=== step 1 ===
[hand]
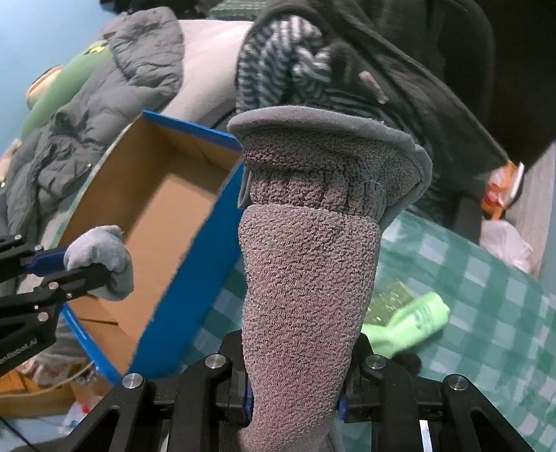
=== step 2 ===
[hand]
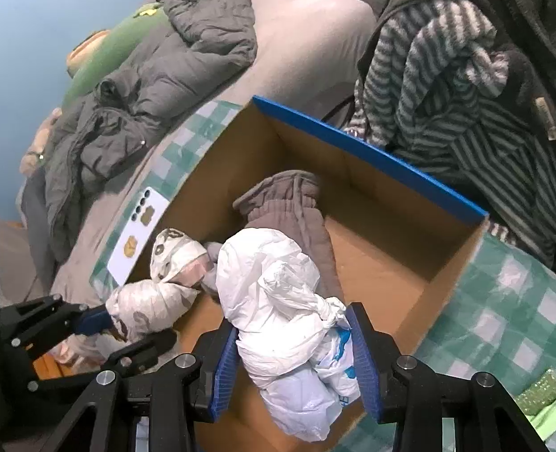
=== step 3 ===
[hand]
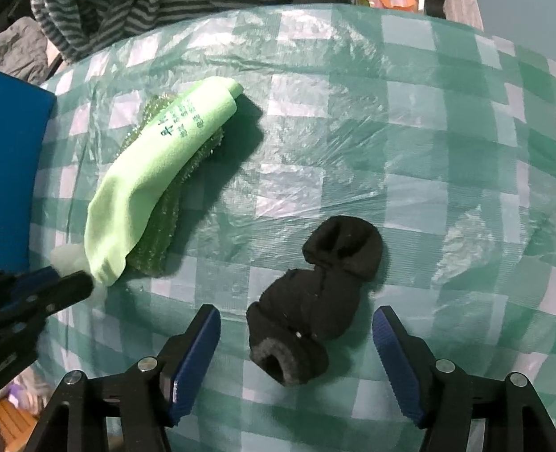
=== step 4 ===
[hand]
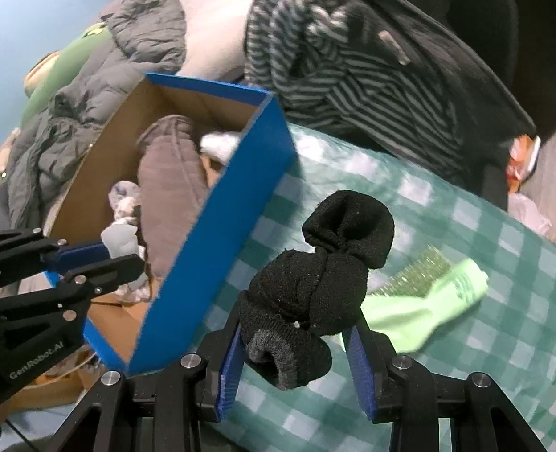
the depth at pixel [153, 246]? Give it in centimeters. 31.8 centimetres
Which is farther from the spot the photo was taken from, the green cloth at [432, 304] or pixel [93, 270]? the green cloth at [432, 304]
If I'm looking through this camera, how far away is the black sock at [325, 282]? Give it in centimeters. 9.7 centimetres
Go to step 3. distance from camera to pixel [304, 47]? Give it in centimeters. 15.0 centimetres
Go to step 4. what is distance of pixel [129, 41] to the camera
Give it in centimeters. 79.6 centimetres
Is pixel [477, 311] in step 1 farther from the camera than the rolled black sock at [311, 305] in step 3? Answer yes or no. yes
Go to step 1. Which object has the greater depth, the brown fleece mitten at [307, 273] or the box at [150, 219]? the box
